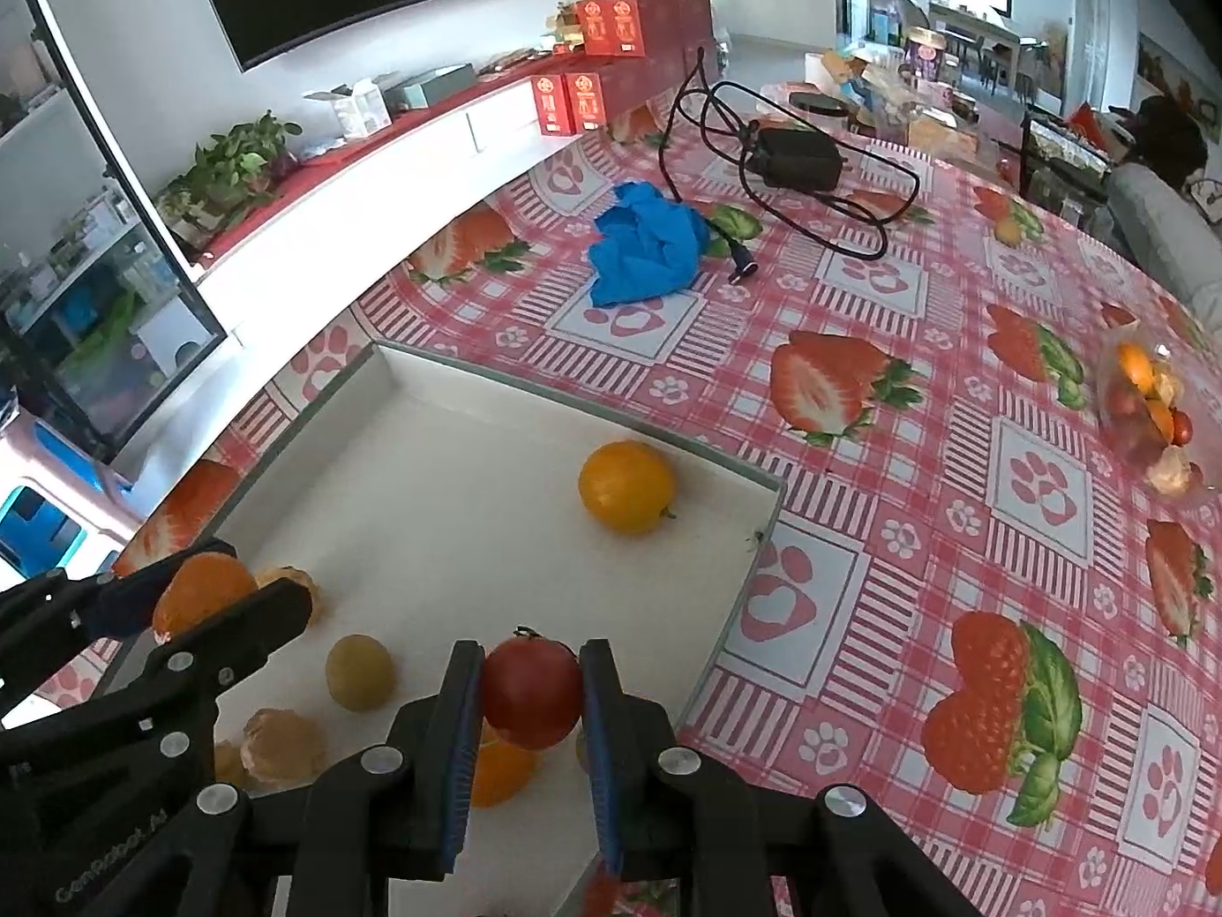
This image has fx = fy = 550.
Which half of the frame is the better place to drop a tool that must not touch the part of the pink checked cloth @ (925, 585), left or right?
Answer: Left.
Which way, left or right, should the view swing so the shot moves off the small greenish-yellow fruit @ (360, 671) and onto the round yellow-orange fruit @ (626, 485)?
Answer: Right.
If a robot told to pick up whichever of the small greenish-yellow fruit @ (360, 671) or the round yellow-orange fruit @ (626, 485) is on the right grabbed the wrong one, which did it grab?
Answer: The small greenish-yellow fruit.
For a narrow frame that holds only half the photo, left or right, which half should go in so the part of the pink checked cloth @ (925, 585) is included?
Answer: Right.
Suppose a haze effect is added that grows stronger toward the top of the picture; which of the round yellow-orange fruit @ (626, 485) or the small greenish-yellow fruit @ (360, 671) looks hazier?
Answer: The round yellow-orange fruit.
